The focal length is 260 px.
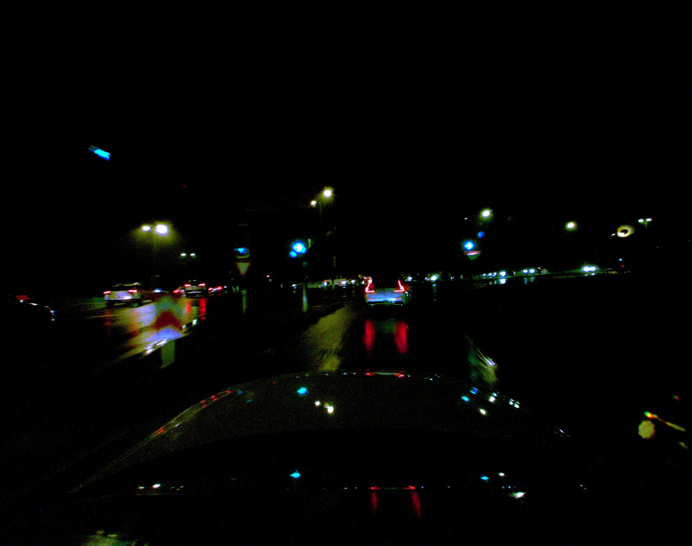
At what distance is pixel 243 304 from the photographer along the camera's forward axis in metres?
14.9

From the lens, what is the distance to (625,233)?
20.4 m

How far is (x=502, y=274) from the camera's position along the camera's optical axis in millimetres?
45349

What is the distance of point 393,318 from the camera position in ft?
28.7

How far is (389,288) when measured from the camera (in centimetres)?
1005

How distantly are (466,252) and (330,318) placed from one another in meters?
7.30

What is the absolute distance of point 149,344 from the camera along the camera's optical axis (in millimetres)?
6244

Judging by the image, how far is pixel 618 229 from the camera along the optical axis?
68.7ft

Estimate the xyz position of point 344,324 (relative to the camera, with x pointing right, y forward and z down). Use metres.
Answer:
(-0.21, 8.06, 1.61)

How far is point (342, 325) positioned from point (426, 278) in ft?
101

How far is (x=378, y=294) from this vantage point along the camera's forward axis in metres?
10.2

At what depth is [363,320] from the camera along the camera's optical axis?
8.67m

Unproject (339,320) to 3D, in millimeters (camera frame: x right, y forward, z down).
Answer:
(-385, 8723, 1618)

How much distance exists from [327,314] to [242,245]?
25104 mm

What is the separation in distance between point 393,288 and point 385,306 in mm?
763

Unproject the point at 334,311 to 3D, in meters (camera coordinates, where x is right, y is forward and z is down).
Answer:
(-0.68, 10.89, 1.66)

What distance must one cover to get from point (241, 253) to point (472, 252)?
88.7 feet
